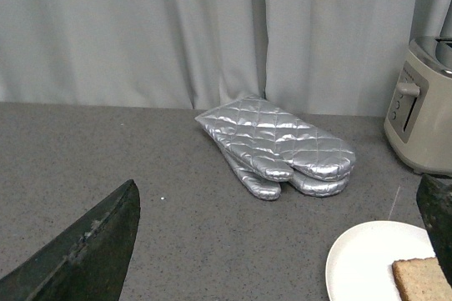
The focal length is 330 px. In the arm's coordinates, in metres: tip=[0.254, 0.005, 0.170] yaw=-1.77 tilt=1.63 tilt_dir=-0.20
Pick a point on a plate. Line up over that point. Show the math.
Plate: at (361, 286)
Going straight down, the gripper lands: below the image
Error right in the image ~ 0.130 m
Error up in the image ~ 0.168 m
Image right, in the arm's axes = (cos(yaw), sin(yaw)) = (cos(-1.77), sin(-1.77)) = (-0.198, -0.980)
Image up, in the arm's axes = (-sin(yaw), cos(yaw)) = (0.980, -0.198)
Move = error right * image right + error up * image up = 0.130 * (-0.198, -0.980) + 0.168 * (0.980, -0.198) = (0.139, -0.161) m
New position = tip + move = (0.254, 0.005) + (0.139, -0.161) = (0.393, -0.156) m
Length of the move = sqrt(0.139**2 + (-0.161)**2) = 0.213 m
Lined up to begin with (within 0.02 m)? 0.213 >= 0.02, so no
